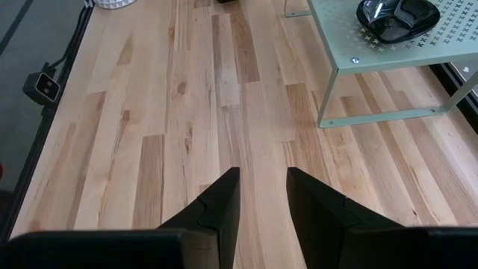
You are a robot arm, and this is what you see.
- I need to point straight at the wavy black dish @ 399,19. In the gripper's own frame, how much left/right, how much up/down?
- right: 17.5 cm, up: 8.3 cm
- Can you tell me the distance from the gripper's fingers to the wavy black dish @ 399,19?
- approximately 29.5 cm
